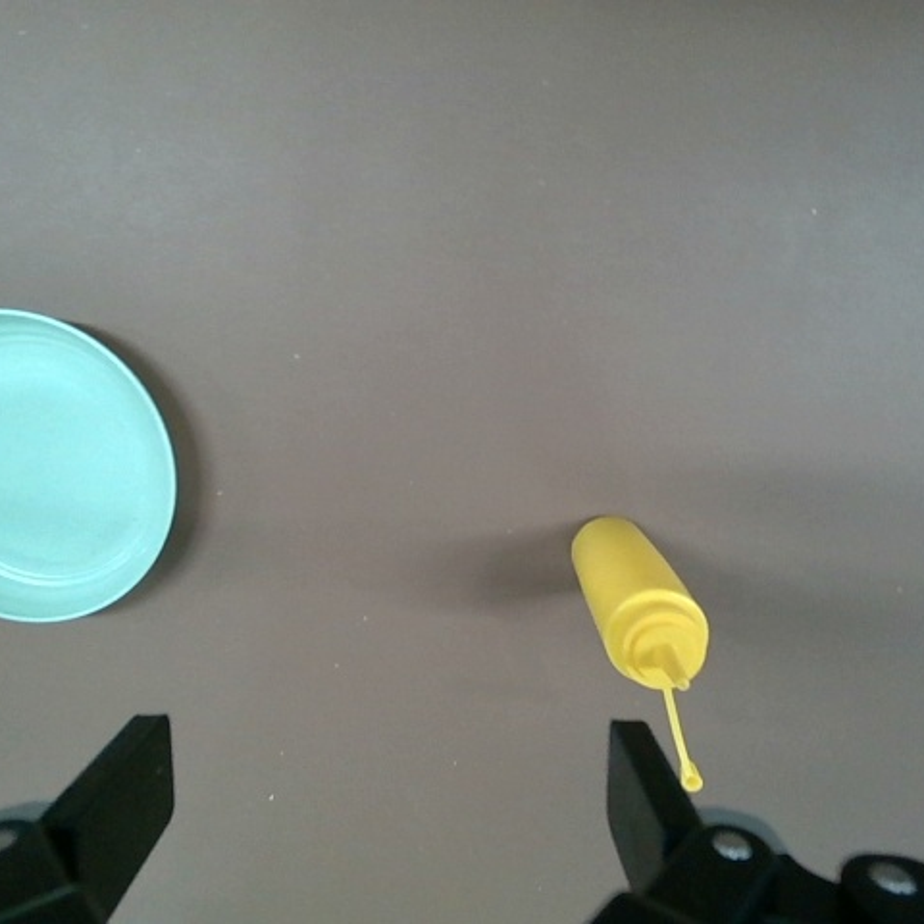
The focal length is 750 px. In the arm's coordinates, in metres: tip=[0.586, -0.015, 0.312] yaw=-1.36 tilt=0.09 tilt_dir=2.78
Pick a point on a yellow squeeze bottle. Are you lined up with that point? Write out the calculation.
Yellow squeeze bottle: pixel (653, 626)
Where the gripper would land: (446, 467)
Error right in the picture ~ 0.097 m
Error up in the picture ~ -0.045 m
Picture right, in the arm's axes = (cos(yaw), sin(yaw)) = (cos(-1.36), sin(-1.36)) = (0.209, -0.978)
Picture up, in the arm's axes = (-sin(yaw), cos(yaw)) = (0.978, 0.209)
Move = error right * picture right + error up * picture up = 0.097 * (0.209, -0.978) + (-0.045) * (0.978, 0.209) = (-0.024, -0.104) m
Goal = tip + move = (0.586, -0.015) + (-0.024, -0.104) = (0.562, -0.119) m
Length of the move = sqrt((-0.024)**2 + (-0.104)**2) = 0.107 m
Lined up (within 0.02 m)? 0.107 >= 0.02, so no
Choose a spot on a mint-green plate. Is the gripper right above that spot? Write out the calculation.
Mint-green plate: pixel (20, 470)
Where the gripper would land: (446, 467)
Error right in the picture ~ -0.275 m
Error up in the picture ~ 0.001 m
Picture right, in the arm's axes = (cos(yaw), sin(yaw)) = (cos(-1.36), sin(-1.36)) = (0.209, -0.978)
Picture up, in the arm's axes = (-sin(yaw), cos(yaw)) = (0.978, 0.209)
Move = error right * picture right + error up * picture up = -0.275 * (0.209, -0.978) + 0.001 * (0.978, 0.209) = (-0.056, 0.269) m
Goal = tip + move = (0.586, -0.015) + (-0.056, 0.269) = (0.530, 0.254) m
Length of the move = sqrt((-0.056)**2 + 0.269**2) = 0.275 m
Lined up (within 0.02 m)? 0.275 >= 0.02, so no
